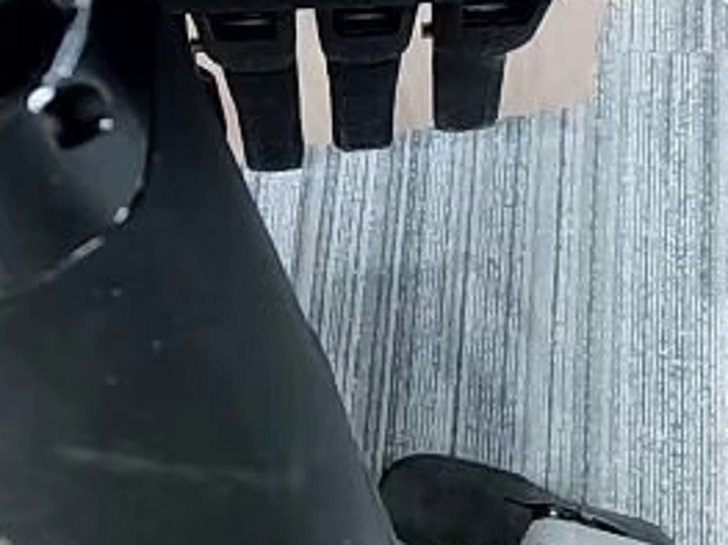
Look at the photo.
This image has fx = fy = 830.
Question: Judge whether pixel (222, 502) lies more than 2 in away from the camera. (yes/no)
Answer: Yes.

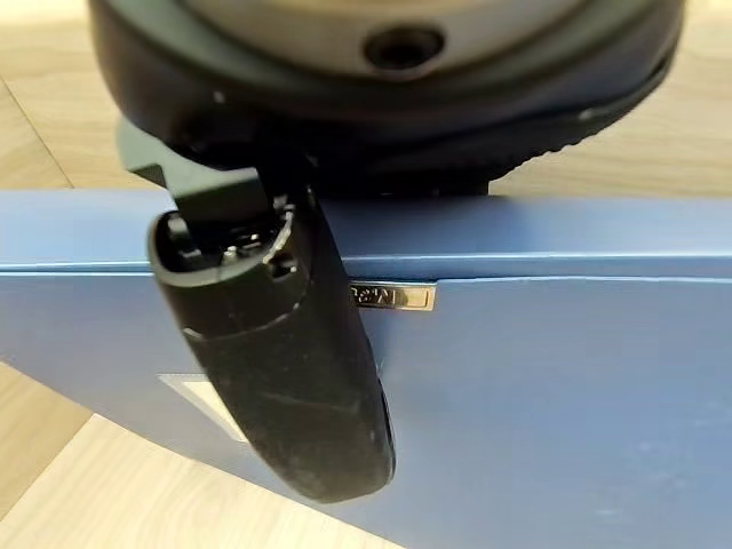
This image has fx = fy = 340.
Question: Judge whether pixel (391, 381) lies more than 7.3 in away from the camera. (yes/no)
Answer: No.

